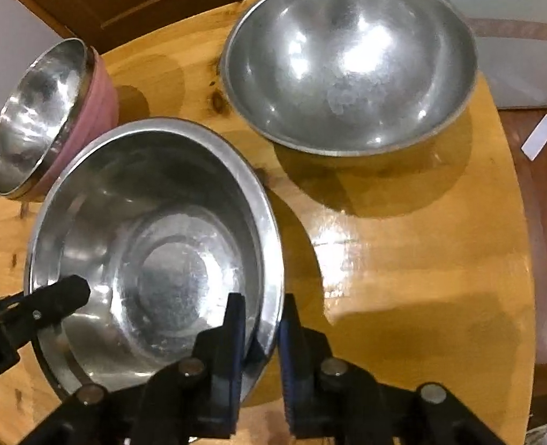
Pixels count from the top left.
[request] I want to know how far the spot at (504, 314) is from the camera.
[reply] 124 millimetres
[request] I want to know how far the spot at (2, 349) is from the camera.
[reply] 92 millimetres
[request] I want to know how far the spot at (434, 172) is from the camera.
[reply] 150 millimetres
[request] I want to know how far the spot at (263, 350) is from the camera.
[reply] 106 millimetres
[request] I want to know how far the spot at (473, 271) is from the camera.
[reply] 134 millimetres
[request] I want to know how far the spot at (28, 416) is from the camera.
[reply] 191 millimetres
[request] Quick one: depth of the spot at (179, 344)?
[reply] 158 millimetres
